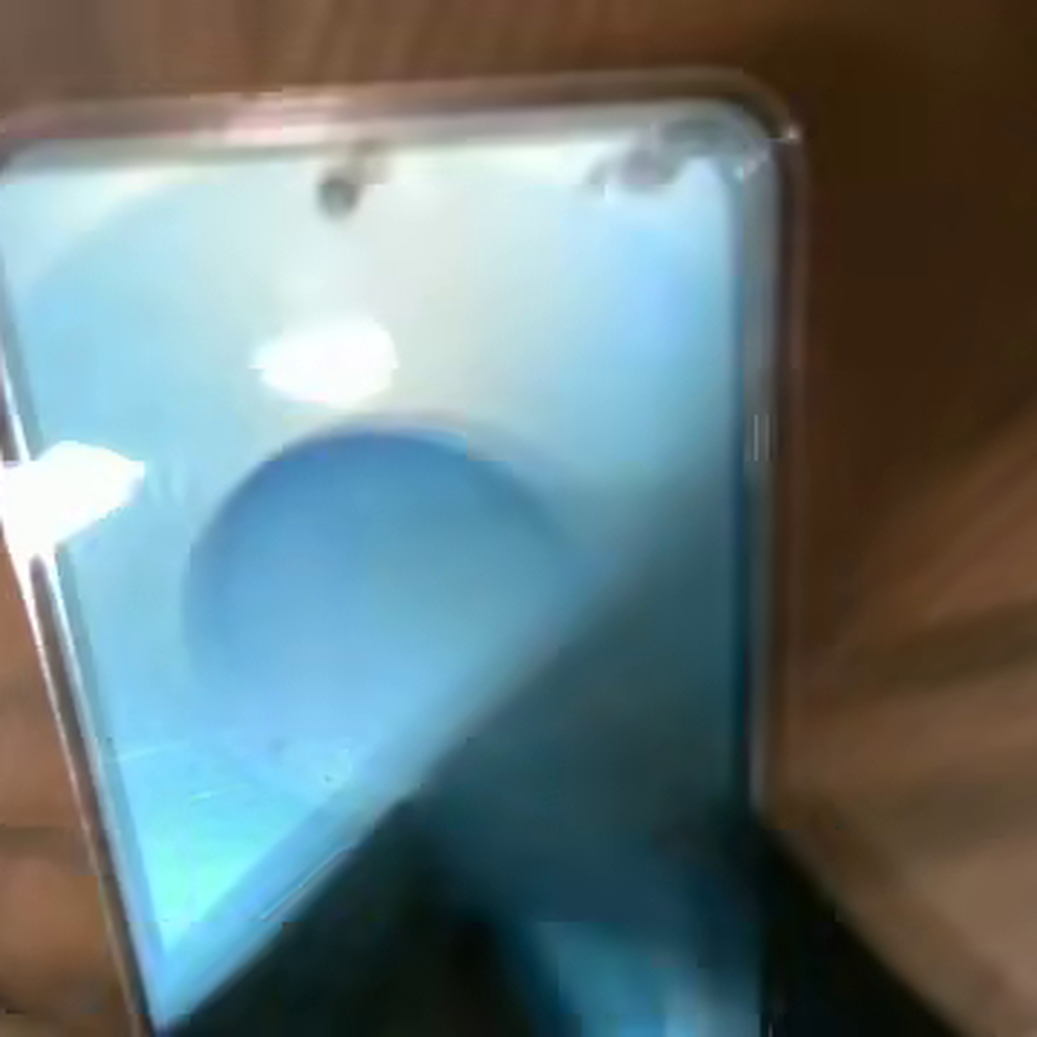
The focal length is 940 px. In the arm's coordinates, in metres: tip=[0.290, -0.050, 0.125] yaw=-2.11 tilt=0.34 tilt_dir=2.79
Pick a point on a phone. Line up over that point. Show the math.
Phone: pixel (375, 710)
Spot straight below the gripper: (557, 851)
Offset right in the picture ≈ -0.015 m
Offset up in the picture ≈ 0.020 m
Picture right, in the arm's axes = (cos(yaw), sin(yaw)) = (cos(-2.11), sin(-2.11)) = (-0.513, -0.858)
Picture up, in the arm's axes = (-sin(yaw), cos(yaw)) = (0.858, -0.513)
Move = offset right × picture right + offset up × picture up = -0.015 × (-0.513, -0.858) + 0.020 × (0.858, -0.513) = (0.025, 0.003) m
Target = tip + move = (0.290, -0.050) + (0.025, 0.003) = (0.315, -0.047) m
Distance to move = √(0.025² + 0.003²) = 0.025 m
Lined up already (within 0.02 m)? 0.025 ≥ 0.02, so no
